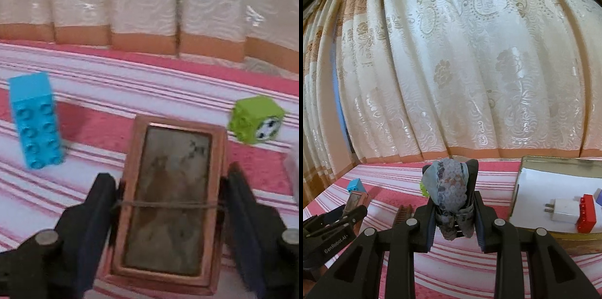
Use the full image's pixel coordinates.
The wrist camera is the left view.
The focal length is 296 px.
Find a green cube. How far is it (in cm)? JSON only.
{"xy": [256, 121], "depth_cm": 24.8}
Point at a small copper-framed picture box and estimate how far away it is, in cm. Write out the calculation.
Location: (174, 192)
Endpoints: (123, 196), (218, 212)
Size in the image = √((218 - 123)² + (212 - 196)²) = 96 px
Real size ≈ 3.6 cm
Depth = focal length × real size / size in the image = 296 × 3.6 / 96 = 11.1 cm
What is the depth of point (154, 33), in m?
0.392
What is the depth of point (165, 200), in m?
0.106
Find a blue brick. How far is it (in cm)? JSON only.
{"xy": [36, 126], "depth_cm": 19.4}
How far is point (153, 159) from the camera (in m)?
0.117
